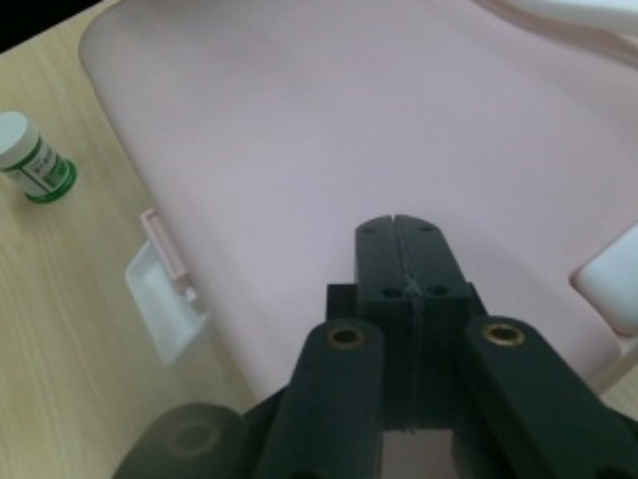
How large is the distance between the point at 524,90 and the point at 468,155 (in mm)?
38

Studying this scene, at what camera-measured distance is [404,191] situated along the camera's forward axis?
0.14 meters

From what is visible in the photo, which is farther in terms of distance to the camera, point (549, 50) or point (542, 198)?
point (549, 50)

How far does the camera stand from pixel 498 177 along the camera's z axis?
0.13 m

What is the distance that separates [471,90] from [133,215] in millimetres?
258

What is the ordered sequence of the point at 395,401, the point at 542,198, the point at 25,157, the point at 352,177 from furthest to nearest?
the point at 25,157, the point at 352,177, the point at 542,198, the point at 395,401

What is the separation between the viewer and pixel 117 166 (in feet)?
1.22

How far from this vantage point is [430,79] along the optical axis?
16.8cm

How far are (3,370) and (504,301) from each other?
31.1 cm

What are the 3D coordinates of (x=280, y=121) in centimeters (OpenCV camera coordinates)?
(-1.3, -4.0, 16.7)

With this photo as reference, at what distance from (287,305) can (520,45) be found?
0.13m

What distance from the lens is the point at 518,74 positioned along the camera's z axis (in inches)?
6.40

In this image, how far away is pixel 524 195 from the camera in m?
0.13

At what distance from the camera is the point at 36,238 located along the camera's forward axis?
0.35 m

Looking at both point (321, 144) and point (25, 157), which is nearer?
point (321, 144)

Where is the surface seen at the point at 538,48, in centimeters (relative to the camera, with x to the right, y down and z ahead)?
(7.8, -6.8, 16.7)

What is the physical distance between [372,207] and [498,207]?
0.03m

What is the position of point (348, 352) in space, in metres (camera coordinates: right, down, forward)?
(0.004, 0.016, 0.069)

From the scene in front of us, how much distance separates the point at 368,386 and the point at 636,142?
12.0cm

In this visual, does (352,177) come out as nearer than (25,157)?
Yes

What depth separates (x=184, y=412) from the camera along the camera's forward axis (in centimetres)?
6.1

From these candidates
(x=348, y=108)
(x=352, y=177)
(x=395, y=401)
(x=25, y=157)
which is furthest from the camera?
(x=25, y=157)

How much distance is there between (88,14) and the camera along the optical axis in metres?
0.48
